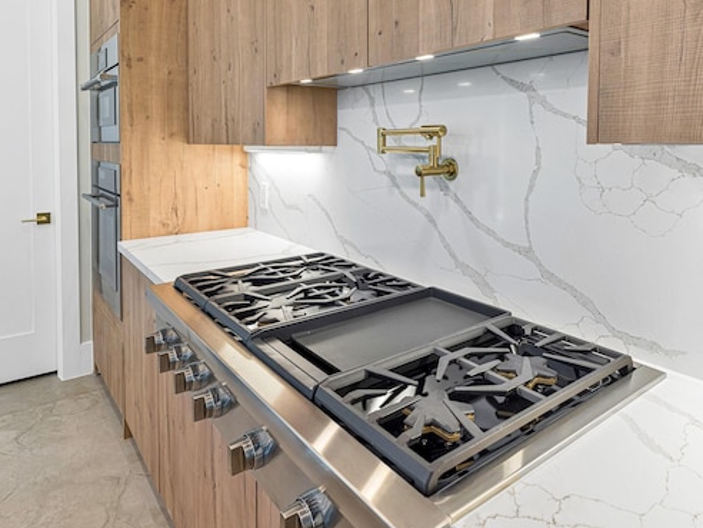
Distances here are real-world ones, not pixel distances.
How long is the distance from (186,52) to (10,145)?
129 cm

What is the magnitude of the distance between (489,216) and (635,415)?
24.6 inches

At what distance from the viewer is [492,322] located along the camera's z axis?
1.25 meters

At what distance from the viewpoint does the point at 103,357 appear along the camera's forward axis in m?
2.94

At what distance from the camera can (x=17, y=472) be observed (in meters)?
2.37

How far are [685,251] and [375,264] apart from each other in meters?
0.98

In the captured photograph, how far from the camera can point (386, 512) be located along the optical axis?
0.68 meters

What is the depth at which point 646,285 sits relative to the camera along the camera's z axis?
1.08 m

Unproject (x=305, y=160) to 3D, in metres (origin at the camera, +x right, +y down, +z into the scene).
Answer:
(-0.18, -0.40, 2.18)

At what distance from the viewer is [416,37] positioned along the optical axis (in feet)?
3.64

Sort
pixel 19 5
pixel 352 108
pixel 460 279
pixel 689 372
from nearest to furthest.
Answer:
pixel 689 372 < pixel 460 279 < pixel 352 108 < pixel 19 5

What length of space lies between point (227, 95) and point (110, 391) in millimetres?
1668

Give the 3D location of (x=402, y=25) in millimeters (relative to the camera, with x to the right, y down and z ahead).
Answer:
(104, -486, 1143)

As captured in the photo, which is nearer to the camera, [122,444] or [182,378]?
[182,378]

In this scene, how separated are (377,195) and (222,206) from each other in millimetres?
1100

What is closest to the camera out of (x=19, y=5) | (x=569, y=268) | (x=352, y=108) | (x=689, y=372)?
(x=689, y=372)

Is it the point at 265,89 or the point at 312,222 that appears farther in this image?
the point at 312,222

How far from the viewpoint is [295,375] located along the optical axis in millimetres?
1043

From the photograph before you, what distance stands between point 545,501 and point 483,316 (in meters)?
0.69

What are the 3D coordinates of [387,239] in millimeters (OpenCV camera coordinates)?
(115, -76, 1762)

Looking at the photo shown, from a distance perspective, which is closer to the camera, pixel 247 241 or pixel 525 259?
pixel 525 259

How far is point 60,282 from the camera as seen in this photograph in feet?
10.5

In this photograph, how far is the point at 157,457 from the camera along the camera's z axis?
196cm
